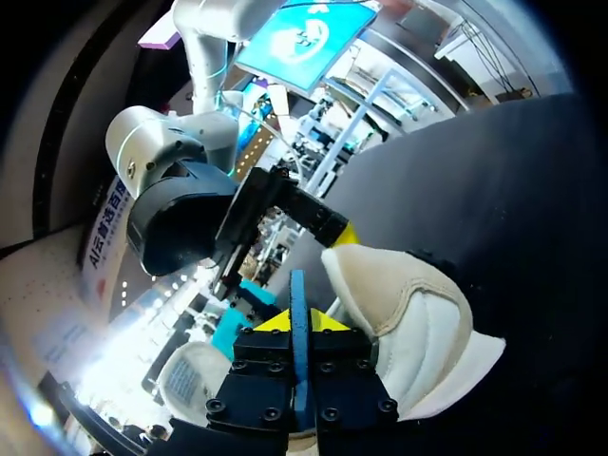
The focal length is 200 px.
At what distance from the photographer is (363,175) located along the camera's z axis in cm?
56.6

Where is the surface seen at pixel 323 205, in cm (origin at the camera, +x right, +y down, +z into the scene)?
(1.4, -1.8, 13.4)

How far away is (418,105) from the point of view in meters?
2.24

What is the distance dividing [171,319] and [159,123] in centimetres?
650.8

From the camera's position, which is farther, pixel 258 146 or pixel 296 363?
pixel 258 146

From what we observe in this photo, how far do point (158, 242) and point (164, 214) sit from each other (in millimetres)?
19

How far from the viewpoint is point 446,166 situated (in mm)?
210

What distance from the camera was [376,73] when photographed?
2391 millimetres

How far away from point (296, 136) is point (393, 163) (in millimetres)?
2631

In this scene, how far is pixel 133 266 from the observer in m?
4.75

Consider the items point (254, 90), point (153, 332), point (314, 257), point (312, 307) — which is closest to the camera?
point (312, 307)

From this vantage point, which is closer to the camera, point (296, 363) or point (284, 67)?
point (296, 363)

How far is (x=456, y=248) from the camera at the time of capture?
0.480ft

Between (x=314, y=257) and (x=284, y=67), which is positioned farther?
(x=284, y=67)

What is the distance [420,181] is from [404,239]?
0.10 metres

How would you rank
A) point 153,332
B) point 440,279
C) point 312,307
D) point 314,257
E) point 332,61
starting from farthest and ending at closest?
point 153,332 > point 332,61 > point 314,257 > point 312,307 > point 440,279

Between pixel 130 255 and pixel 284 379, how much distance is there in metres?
7.27

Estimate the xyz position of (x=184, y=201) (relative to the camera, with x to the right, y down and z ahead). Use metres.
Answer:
(-0.069, -0.018, 0.103)

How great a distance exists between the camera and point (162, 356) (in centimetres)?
386.1

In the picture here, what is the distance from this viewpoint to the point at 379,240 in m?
0.29

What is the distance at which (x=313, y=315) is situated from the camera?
102 mm

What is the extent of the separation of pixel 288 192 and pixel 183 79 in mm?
6648

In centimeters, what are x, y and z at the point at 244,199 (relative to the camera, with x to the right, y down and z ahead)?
(-4.1, -2.4, 13.8)
